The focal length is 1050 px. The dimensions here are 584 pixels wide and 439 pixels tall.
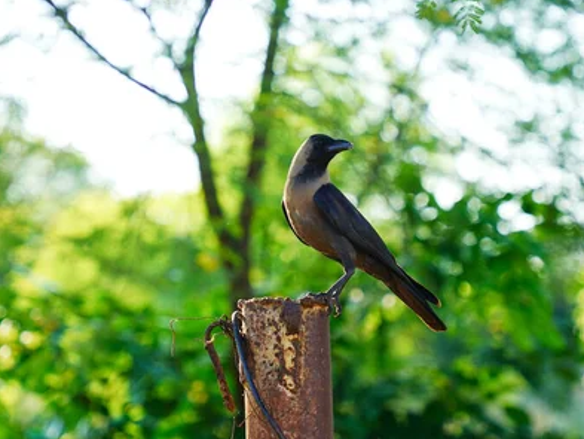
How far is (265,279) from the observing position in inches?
335

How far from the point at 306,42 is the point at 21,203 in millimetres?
3286

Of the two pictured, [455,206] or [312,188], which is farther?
[455,206]

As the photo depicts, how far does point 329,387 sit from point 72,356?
176 inches

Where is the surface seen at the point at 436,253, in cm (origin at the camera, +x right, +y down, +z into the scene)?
(92, 22, 668)

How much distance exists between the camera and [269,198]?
6.85 m

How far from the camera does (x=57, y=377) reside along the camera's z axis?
7.35 m

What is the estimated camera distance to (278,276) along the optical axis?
7.92 metres

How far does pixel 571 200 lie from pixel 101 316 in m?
3.41

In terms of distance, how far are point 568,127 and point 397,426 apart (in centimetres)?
243

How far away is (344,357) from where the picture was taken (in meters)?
7.51

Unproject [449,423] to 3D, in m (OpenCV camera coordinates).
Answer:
(1.09, 1.41, 7.26)

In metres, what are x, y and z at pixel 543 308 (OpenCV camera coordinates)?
(1.57, 0.56, 6.55)

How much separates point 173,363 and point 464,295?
6.69 feet

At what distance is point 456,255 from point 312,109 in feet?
4.59

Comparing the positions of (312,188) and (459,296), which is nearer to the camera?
(312,188)

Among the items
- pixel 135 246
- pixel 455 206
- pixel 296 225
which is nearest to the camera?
pixel 296 225

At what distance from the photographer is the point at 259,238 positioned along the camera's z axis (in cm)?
879

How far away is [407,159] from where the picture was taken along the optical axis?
761 cm

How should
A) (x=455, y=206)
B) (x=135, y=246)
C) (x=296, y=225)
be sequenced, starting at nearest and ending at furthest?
(x=296, y=225) < (x=455, y=206) < (x=135, y=246)

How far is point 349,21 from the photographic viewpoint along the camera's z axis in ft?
22.0

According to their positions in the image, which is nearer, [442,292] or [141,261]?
[442,292]

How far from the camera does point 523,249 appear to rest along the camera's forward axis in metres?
6.25
